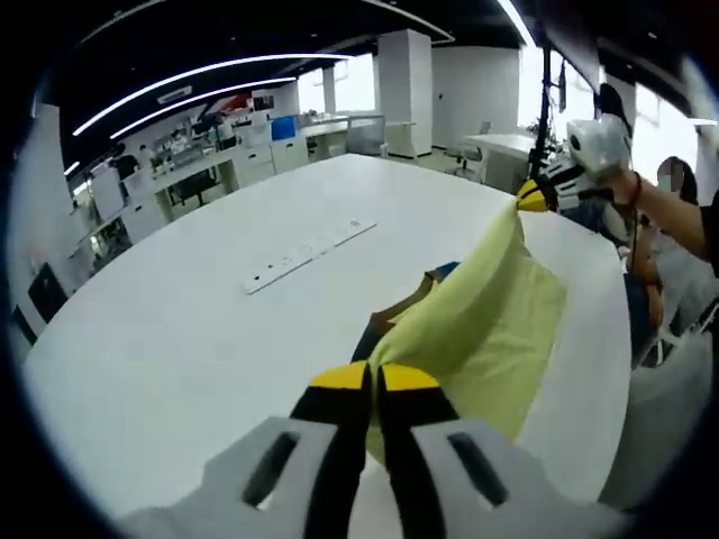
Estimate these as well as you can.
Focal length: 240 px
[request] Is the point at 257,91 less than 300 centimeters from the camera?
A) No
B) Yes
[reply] A
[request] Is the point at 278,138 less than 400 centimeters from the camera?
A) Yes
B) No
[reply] A
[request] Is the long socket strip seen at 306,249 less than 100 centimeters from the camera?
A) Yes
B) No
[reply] A
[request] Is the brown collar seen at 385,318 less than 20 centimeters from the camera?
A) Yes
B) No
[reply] B
